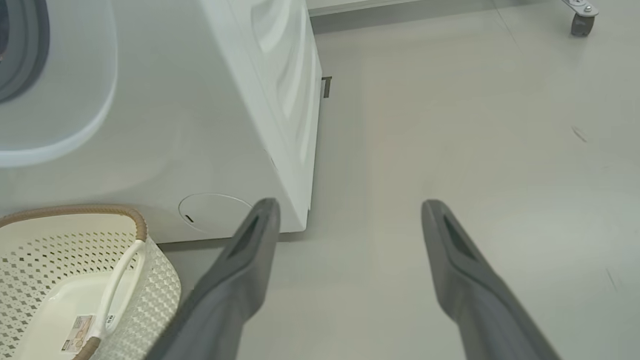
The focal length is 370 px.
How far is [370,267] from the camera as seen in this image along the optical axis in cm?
50.4

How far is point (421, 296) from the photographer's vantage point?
46.2 cm

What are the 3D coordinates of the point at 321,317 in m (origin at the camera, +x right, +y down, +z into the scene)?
(0.003, 0.179, 0.472)

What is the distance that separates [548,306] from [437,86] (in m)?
0.47

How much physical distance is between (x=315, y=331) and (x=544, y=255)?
317 mm

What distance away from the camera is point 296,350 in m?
0.45

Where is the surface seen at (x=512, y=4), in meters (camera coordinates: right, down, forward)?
(0.499, -0.456, 0.896)

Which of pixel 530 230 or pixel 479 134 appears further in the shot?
pixel 479 134

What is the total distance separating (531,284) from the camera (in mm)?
442

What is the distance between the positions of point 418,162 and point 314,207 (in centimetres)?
19.5

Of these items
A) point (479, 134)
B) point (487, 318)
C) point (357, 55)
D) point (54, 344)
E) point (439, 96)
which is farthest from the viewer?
point (357, 55)

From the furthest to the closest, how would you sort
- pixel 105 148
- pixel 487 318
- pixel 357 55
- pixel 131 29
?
pixel 357 55 > pixel 105 148 > pixel 131 29 > pixel 487 318

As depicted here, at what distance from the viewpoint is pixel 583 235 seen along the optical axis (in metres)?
0.47

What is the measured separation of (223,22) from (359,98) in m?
0.48

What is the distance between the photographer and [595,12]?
726mm

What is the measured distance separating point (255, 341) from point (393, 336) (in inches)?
6.90

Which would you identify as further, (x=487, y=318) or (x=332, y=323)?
(x=332, y=323)

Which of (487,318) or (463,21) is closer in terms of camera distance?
(487,318)

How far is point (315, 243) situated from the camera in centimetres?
54.9

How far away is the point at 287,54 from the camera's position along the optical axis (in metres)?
0.51

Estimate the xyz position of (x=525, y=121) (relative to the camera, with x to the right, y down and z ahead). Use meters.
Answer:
(0.370, -0.106, 0.630)

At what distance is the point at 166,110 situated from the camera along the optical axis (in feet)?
1.19

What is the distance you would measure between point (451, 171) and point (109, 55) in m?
0.49
